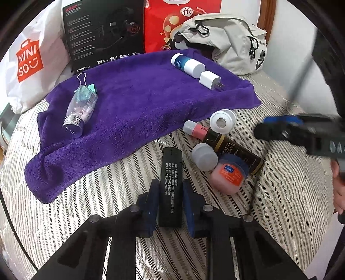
Seen from the camera, the white round container located at 223,121 lies at a depth of 14.2 cm.
Seen from the camera, the pale grey backpack located at 233,47 lies at a depth of 22.8 cm.
Seen from the camera, the metal cap located at 73,121 lies at a depth of 12.9 cm.
Seen from the camera, the surface at 170,62 lies at a depth of 26.7 cm.
Seen from the camera, the pink tube located at 197,129 lies at a depth of 15.3 cm.
Seen from the camera, the surface at 74,193 lies at a depth of 11.2 cm.
The blue-and-white bottle located at 188,65 is farther from the camera than the black rectangular case located at 171,179 by 9.7 cm.
